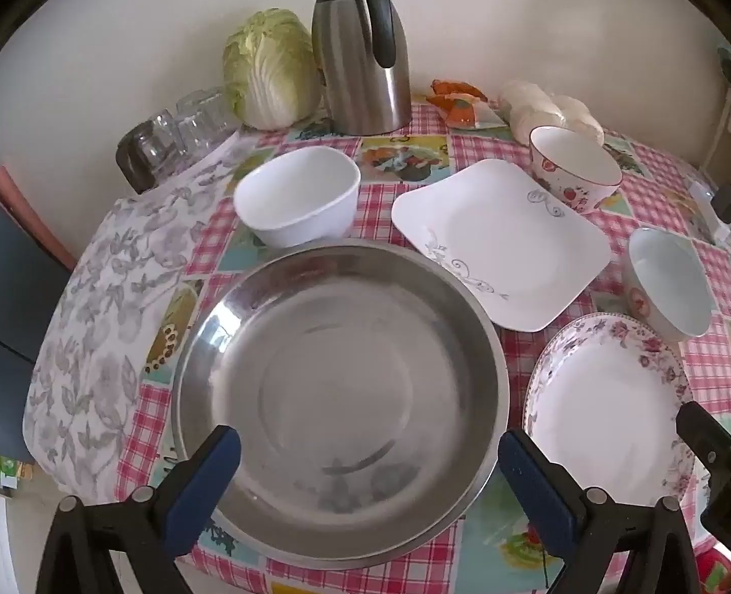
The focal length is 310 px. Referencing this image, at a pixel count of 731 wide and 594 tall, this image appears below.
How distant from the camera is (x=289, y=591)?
13.1 cm

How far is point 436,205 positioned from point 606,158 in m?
0.23

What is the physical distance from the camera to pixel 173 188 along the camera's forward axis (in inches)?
16.55

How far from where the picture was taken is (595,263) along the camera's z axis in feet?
0.71

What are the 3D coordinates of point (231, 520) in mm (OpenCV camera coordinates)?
(-85, 136, 143)

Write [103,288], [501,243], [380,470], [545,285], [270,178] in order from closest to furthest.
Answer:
1. [380,470]
2. [545,285]
3. [501,243]
4. [270,178]
5. [103,288]

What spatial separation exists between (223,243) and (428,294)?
23.0 centimetres

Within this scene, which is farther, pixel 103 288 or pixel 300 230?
pixel 103 288

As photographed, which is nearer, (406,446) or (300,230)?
(406,446)

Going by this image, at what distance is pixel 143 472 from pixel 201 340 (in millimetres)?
136

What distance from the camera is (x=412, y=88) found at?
48.7 centimetres

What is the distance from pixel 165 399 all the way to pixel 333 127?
0.42 m

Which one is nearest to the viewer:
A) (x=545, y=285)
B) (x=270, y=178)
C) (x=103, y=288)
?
(x=545, y=285)

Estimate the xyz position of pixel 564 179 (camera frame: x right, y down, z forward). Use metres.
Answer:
(0.192, -0.122, 0.244)

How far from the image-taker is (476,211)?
28.5 centimetres

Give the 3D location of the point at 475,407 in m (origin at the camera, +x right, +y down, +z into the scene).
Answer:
(0.073, 0.070, 0.185)

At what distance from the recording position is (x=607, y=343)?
19.3 centimetres

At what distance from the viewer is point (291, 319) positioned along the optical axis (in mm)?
251

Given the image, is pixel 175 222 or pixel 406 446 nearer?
pixel 406 446

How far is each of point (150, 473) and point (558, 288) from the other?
0.38 metres

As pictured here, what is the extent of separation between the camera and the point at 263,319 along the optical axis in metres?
0.25

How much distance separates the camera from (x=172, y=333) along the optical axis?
26.3 cm

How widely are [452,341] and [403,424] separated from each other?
0.223 ft
